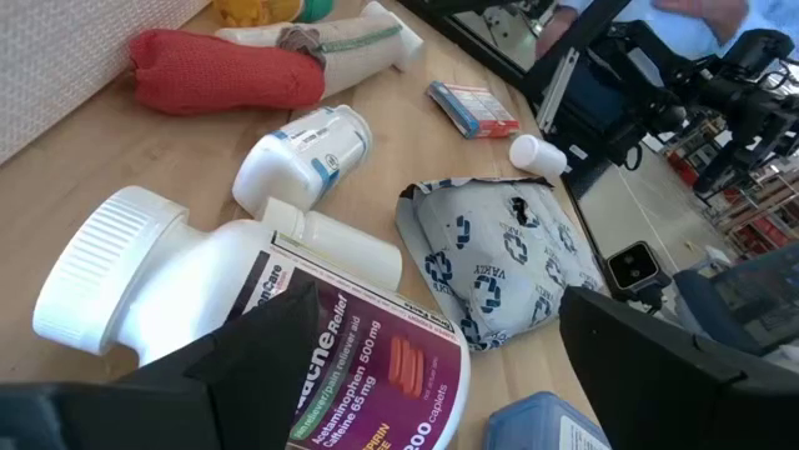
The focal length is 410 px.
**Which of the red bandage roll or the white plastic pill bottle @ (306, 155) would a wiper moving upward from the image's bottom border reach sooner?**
The white plastic pill bottle.

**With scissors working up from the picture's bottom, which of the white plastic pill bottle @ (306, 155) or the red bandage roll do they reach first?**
The white plastic pill bottle.

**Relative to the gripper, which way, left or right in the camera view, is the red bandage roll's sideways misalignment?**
Left.

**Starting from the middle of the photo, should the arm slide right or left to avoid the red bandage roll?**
Right.

